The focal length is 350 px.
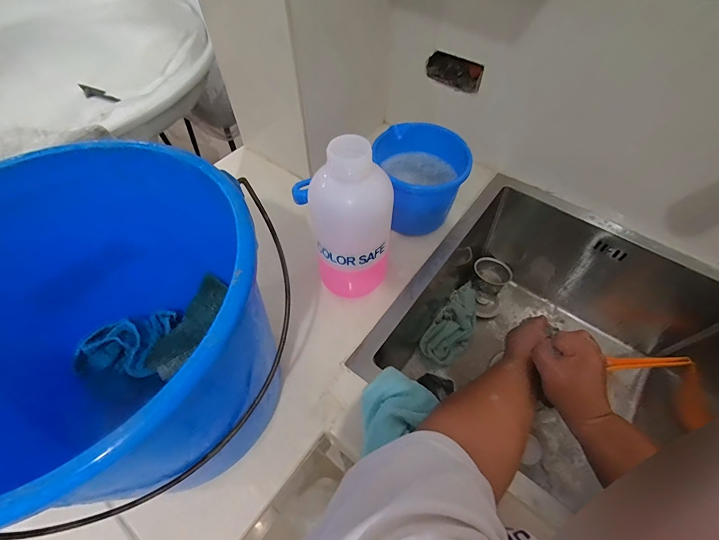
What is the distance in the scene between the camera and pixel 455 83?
1.975 feet

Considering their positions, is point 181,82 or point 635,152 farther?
point 181,82

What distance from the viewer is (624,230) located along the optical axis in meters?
0.562

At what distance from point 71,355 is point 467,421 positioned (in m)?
0.408

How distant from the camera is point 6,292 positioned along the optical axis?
312 mm

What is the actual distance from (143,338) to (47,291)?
0.333 ft

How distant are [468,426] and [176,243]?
36.9 cm

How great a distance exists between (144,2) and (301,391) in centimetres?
178.4

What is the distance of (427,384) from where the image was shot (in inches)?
24.62

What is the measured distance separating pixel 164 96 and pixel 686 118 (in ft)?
3.722

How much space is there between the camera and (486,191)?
0.618m

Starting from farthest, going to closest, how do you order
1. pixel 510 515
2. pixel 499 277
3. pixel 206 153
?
pixel 206 153 → pixel 499 277 → pixel 510 515

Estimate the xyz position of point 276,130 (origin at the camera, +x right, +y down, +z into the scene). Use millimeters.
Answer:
(-139, -233, 588)

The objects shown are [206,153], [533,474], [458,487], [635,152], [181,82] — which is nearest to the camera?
[458,487]

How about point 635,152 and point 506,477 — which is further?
point 635,152

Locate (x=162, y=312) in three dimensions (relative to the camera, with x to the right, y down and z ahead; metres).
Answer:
(-0.245, 0.052, 0.438)

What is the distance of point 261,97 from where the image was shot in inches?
21.79

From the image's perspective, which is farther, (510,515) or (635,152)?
(635,152)

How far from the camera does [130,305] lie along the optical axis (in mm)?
416

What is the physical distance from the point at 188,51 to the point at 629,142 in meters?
1.124

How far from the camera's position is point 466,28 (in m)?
0.535

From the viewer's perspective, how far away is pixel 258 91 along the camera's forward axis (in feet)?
1.798

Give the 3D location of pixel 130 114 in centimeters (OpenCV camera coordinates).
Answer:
(-60.9, -41.3, 93.9)
